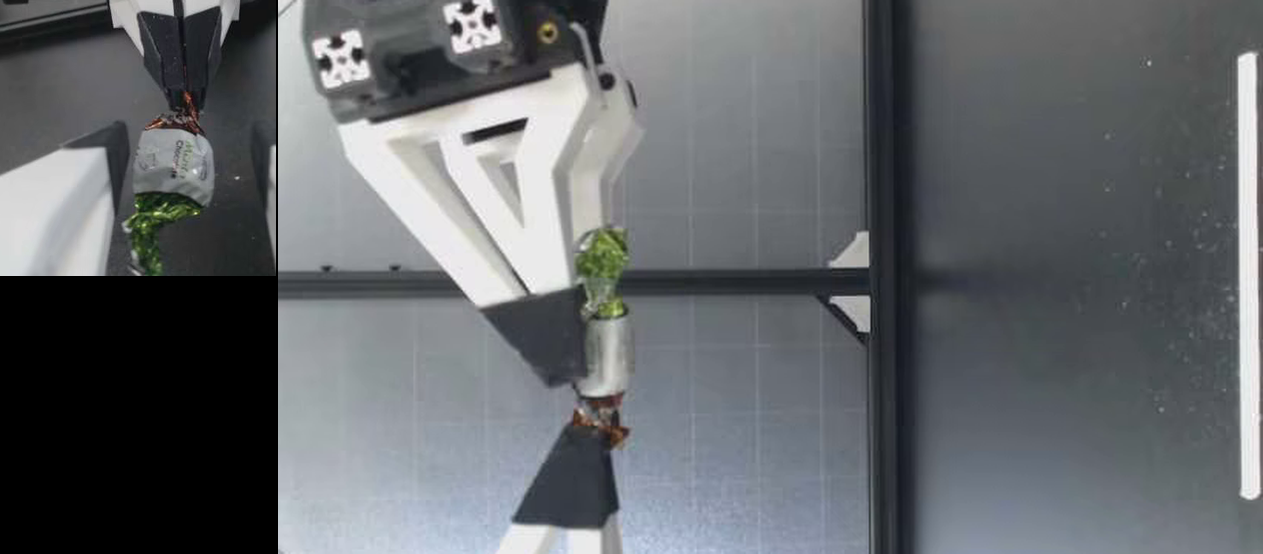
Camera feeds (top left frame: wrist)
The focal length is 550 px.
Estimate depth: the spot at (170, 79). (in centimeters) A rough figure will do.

18cm.

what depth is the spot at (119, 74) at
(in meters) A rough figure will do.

0.53m.

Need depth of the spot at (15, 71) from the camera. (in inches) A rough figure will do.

23in.

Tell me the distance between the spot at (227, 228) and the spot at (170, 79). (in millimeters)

232mm.

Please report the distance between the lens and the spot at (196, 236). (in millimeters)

391mm.

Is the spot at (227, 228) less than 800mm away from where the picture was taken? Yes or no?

Yes.

